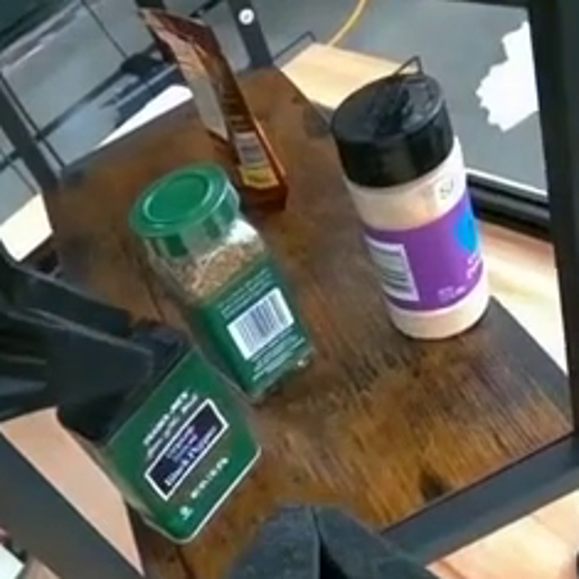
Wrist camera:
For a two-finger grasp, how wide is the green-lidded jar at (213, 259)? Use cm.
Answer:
~4.2 centimetres
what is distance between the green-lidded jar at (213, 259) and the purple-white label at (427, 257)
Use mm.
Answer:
~92 millimetres
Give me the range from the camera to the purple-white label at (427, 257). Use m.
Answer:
~0.341 metres
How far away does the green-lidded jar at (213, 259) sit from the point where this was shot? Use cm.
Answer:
~33.4 centimetres
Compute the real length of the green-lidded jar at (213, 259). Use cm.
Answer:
~10.8 centimetres
